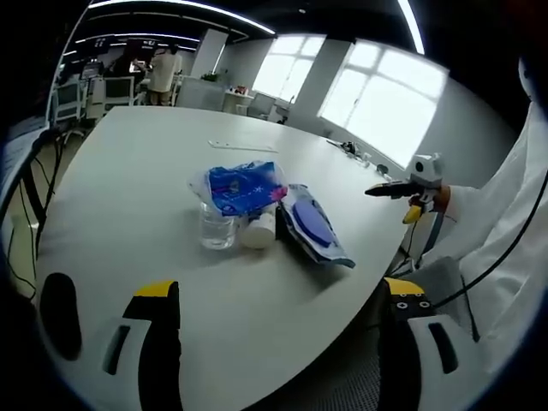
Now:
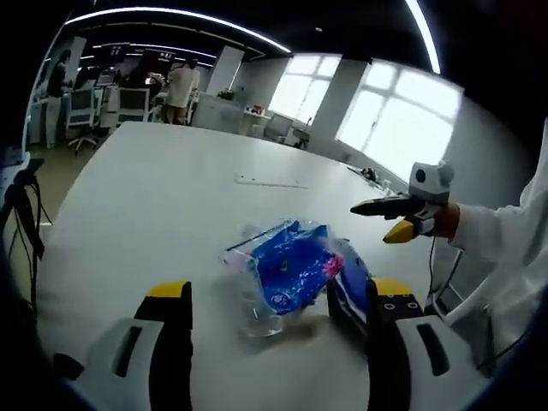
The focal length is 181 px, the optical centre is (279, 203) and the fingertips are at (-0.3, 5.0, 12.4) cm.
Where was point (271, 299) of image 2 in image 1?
[221, 207]
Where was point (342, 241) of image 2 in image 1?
[299, 186]
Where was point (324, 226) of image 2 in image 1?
[271, 163]
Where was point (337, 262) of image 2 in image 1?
[283, 190]
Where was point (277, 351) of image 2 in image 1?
[231, 264]
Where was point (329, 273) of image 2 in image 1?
[274, 198]
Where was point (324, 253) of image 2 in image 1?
[272, 183]
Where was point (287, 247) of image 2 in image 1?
[237, 172]
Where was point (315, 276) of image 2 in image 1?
[260, 195]
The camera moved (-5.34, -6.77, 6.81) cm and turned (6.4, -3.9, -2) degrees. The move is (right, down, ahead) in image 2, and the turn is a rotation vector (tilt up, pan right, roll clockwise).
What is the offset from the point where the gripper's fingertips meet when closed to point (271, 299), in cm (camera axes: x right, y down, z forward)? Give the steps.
Match in image 1: (221, 207)
Lens distortion: too large to triangulate
Estimated depth ~ 16.0 cm
Right of the camera ~ -0.8 cm
Down from the camera ~ 9.4 cm
From the fingertips = (right, down, depth) - fingertips = (-0.8, 9.4, 16.0) - (-0.3, 5.0, 12.4) = (-0.5, 4.4, 3.6) cm
If I closed now, would that point be between the fingertips? no
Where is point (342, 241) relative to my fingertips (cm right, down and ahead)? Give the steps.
Match in image 1: (299, 186)
Lens distortion: too large to triangulate
Estimated depth ~ 34.3 cm
Right of the camera ~ 12.5 cm
Down from the camera ~ 7.5 cm
From the fingertips = (right, down, depth) - fingertips = (12.5, 7.5, 34.3) - (-0.3, 5.0, 12.4) = (12.8, 2.5, 21.9) cm
If I closed now, would that point be between the fingertips? no
